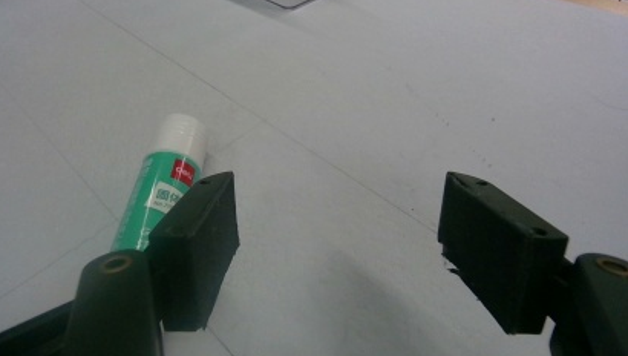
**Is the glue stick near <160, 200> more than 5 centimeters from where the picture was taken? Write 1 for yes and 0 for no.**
1

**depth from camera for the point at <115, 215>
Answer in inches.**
6.0 inches from the camera.

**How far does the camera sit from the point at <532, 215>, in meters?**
About 0.075 meters from the camera.

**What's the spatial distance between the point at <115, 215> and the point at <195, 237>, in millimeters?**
It comes to 108 millimeters.

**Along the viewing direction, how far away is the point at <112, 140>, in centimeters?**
Around 18.2 centimeters.

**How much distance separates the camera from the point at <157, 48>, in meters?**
Around 0.242 meters.

